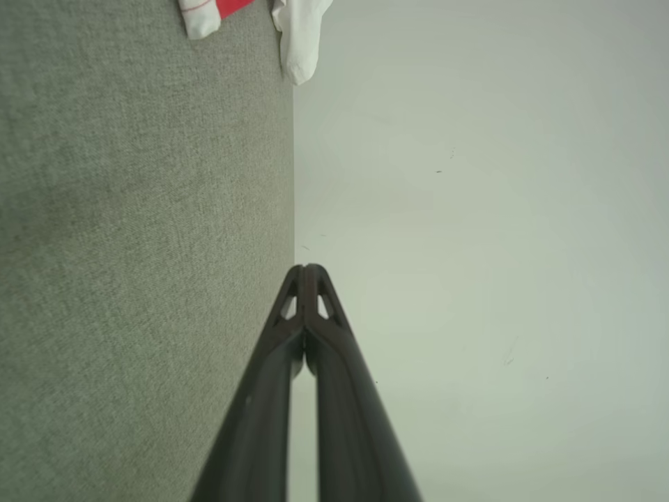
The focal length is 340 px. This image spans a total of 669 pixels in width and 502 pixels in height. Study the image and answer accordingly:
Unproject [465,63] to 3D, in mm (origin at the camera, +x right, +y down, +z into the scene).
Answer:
(166, -240, 442)

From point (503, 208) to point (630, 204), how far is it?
167 mm

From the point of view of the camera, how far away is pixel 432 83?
45.1 cm

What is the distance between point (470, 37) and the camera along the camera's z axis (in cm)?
44.0

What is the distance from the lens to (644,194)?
0.491m

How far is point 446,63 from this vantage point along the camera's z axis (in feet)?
1.455

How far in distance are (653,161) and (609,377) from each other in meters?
0.328

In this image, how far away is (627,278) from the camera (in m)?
0.518

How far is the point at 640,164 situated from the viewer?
0.478 m

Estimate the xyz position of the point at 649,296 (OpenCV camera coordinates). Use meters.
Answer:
(0.465, 0.068, 0.536)

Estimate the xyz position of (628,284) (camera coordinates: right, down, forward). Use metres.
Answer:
(0.422, 0.049, 0.522)

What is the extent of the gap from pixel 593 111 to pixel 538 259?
20.2cm

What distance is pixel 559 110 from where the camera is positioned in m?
0.454

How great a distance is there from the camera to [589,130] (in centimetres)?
45.4

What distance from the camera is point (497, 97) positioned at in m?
0.454
